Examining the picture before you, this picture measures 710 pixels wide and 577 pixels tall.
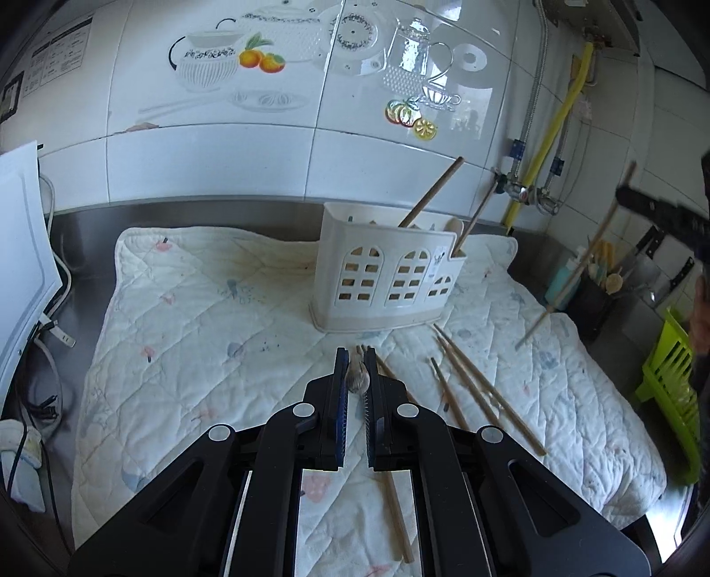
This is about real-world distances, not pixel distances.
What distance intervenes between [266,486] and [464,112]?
528 mm

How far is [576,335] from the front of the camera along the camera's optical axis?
1.368 ft

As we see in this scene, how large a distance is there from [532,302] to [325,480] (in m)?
0.54

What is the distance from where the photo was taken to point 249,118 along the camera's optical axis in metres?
0.30

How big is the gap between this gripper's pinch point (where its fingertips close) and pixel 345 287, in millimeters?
175

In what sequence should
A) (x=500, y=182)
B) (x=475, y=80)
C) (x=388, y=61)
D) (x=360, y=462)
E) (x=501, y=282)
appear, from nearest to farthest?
(x=360, y=462)
(x=388, y=61)
(x=475, y=80)
(x=500, y=182)
(x=501, y=282)

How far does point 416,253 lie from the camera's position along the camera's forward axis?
0.981 feet

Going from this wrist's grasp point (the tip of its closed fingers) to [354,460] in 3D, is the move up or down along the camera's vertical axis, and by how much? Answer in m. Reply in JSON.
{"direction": "down", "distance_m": 0.114}

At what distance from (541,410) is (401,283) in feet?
0.83

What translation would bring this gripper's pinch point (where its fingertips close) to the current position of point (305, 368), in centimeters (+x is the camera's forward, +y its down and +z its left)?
(14.6, 5.1, 5.5)

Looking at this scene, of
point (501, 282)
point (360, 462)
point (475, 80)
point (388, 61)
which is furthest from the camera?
point (501, 282)

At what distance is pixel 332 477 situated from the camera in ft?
0.60

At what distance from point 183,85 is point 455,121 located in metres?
0.43

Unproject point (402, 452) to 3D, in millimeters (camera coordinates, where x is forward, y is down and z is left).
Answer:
(63, 44, -12)

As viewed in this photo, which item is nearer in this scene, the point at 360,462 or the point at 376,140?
the point at 360,462

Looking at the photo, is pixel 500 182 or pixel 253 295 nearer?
pixel 253 295

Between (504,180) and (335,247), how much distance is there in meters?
0.42

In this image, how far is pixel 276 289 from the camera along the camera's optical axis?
37.7 centimetres

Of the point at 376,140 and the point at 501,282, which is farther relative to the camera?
the point at 501,282

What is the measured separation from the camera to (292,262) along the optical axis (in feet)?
1.34

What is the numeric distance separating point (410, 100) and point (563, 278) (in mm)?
510

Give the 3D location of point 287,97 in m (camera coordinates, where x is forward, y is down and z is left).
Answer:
(0.301, -0.259, 0.097)

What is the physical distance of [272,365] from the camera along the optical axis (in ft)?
0.88

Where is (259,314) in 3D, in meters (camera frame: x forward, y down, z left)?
(0.328, 0.034, 0.123)

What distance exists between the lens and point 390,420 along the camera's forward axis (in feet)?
0.24

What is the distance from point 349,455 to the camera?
20.4cm

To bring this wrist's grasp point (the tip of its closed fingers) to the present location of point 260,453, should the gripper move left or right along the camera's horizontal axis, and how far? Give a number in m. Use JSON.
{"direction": "left", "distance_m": 0.023}
